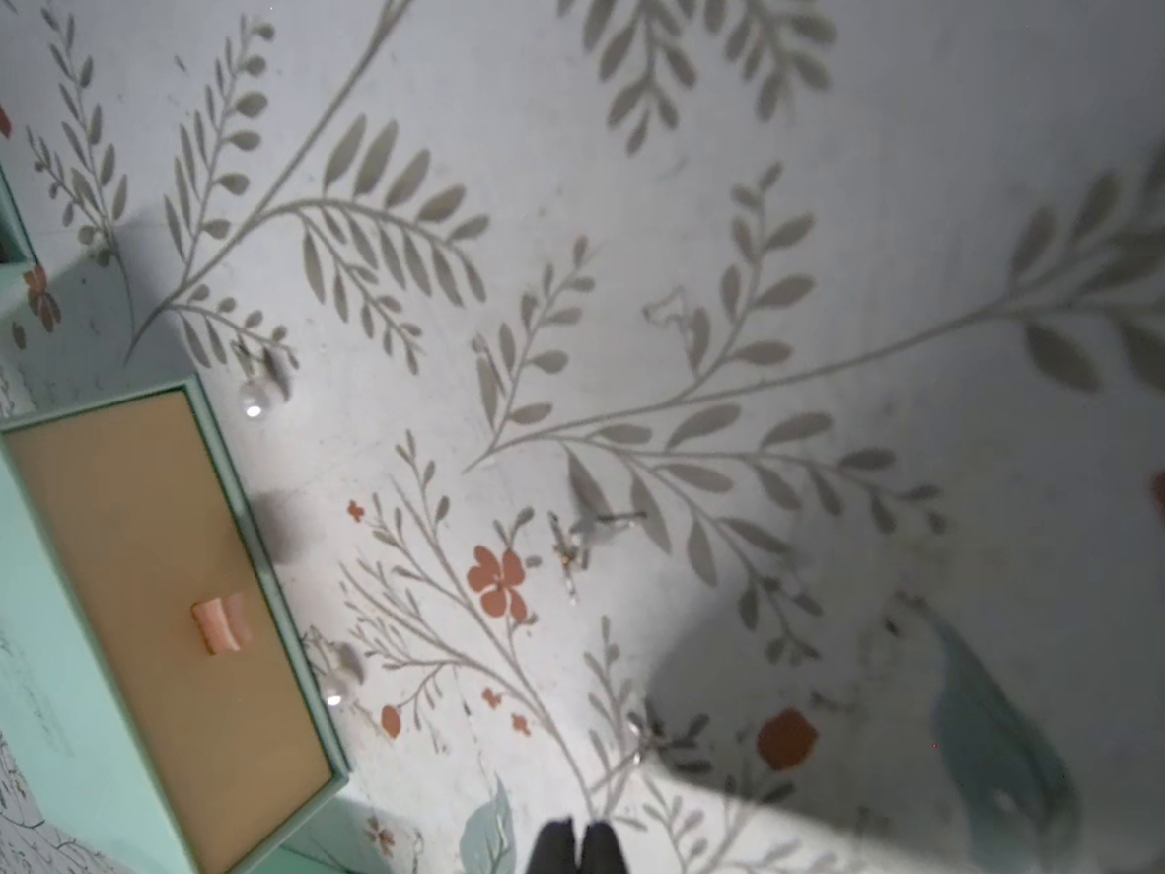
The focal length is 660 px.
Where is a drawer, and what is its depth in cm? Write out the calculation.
Location: (78, 522)
Edge pixels: (29, 419), (252, 864)
Span in pixels = sqrt((252 - 29)^2 + (864 - 419)^2) = 498 px
Actual span: about 8.9 cm
Distance = focal length * actual span / span in pixels = 660 * 8.9 / 498 = 11.8 cm
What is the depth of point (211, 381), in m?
0.132
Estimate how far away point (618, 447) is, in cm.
8.6
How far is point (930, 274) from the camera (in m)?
0.062
